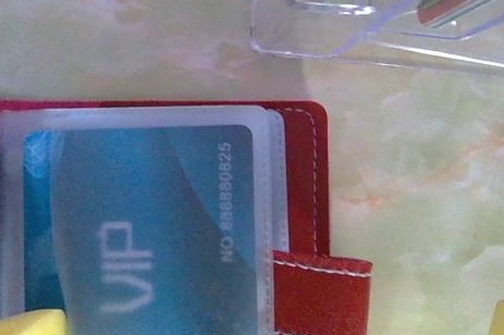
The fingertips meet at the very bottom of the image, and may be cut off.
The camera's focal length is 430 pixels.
the teal VIP credit card located at <146, 259> left/right of gripper: left
viewer distance to the teal VIP credit card located at <146, 259> (inches): 3.7
